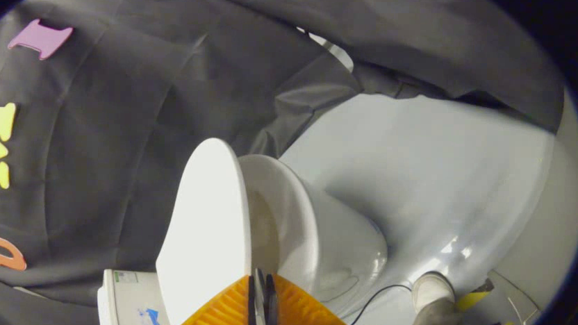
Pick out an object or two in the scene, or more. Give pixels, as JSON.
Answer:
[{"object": "toilet lid", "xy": [205, 228]}, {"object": "toilet bowl", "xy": [324, 234]}]

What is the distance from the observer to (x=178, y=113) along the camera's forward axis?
0.773 metres

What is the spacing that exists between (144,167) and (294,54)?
778 millimetres

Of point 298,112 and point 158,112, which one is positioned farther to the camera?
point 298,112

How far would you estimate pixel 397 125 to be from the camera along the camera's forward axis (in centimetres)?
68.4

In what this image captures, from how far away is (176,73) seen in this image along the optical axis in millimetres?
682

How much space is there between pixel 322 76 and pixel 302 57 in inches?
4.58

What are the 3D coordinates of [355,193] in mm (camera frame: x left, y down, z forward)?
(-219, 110, 706)

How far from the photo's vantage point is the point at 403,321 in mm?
420

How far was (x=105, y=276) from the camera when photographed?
0.352m

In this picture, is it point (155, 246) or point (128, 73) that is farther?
point (155, 246)

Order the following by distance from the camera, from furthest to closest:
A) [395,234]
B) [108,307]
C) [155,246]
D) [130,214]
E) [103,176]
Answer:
[155,246] → [130,214] → [103,176] → [395,234] → [108,307]

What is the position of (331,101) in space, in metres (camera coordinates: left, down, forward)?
(-0.177, -0.284, 0.867)

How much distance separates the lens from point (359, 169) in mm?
730

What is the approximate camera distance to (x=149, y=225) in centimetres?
88.2

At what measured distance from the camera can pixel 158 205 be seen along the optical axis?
2.878 ft

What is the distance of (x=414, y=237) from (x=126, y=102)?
41.57 inches

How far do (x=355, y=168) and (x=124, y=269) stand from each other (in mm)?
1333
